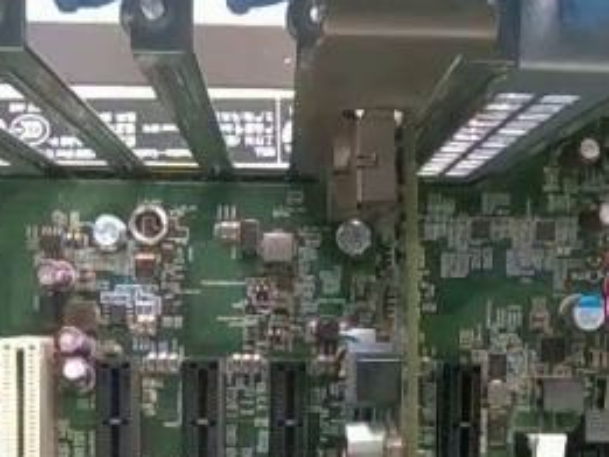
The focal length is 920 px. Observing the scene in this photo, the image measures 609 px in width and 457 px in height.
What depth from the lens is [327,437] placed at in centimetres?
21.8

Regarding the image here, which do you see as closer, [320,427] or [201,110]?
[201,110]

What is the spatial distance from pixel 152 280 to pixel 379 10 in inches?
4.82

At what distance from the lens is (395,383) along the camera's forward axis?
161 millimetres

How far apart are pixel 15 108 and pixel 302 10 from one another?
6.4 cm

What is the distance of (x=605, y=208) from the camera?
0.221 meters

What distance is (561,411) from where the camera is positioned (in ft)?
0.721

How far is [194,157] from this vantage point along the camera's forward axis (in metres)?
0.200

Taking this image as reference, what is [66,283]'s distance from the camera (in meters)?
0.221

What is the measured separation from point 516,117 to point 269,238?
8.8 cm

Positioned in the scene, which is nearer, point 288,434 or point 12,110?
point 12,110

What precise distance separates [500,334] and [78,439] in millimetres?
105

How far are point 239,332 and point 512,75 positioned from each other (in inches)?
4.57

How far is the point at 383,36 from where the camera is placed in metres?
0.116

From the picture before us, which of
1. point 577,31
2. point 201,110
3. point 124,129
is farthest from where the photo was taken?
point 124,129

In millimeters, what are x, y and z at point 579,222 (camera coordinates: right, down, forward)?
(67, -1, 225)

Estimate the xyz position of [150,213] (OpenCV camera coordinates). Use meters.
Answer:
(-0.037, -0.003, 0.223)

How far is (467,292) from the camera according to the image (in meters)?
0.223

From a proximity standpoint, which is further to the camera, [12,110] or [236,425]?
[236,425]

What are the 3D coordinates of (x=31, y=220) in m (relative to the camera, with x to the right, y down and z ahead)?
(-0.065, -0.002, 0.222)

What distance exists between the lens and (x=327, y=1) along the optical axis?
0.115 metres

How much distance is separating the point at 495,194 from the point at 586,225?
0.023m

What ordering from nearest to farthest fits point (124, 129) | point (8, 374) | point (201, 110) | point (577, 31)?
point (577, 31), point (201, 110), point (124, 129), point (8, 374)
